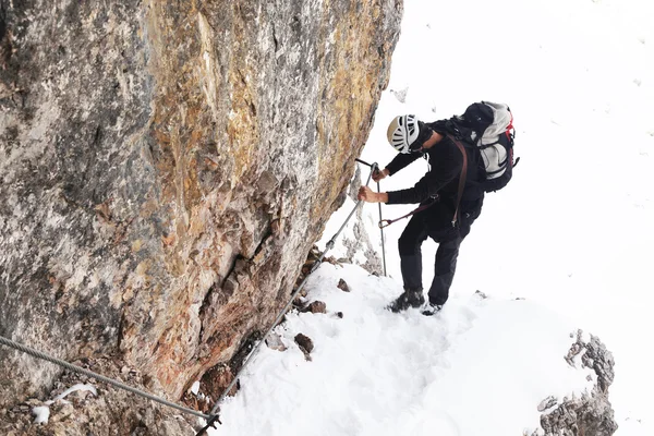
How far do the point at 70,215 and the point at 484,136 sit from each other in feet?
14.2

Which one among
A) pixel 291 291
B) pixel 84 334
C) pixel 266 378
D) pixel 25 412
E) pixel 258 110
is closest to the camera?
pixel 25 412

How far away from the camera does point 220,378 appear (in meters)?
5.15

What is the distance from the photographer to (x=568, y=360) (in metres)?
6.28

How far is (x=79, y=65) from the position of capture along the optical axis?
2387 millimetres

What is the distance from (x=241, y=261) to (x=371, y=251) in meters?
4.59

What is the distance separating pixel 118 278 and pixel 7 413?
35.8 inches

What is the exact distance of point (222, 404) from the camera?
196 inches

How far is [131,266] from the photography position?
330cm

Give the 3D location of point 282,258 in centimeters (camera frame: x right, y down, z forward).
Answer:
(-42, 39, 533)

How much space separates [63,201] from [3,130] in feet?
1.76

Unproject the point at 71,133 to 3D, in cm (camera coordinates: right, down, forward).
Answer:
(-116, -38, 252)

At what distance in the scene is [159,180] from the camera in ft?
10.5

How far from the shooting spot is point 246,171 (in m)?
4.05

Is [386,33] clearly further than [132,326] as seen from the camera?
Yes

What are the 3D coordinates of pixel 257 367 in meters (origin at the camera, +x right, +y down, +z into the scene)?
(-0.67, 1.46, 5.40)

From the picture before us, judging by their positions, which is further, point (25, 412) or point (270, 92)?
point (270, 92)

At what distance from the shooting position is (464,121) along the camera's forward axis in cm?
585

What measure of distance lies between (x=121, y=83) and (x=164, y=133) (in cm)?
47

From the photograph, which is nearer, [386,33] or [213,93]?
[213,93]

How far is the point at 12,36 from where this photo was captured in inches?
80.9

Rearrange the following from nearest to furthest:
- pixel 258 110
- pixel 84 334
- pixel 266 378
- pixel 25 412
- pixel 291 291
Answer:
pixel 25 412 < pixel 84 334 < pixel 258 110 < pixel 266 378 < pixel 291 291

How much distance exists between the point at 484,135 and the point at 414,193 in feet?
3.18
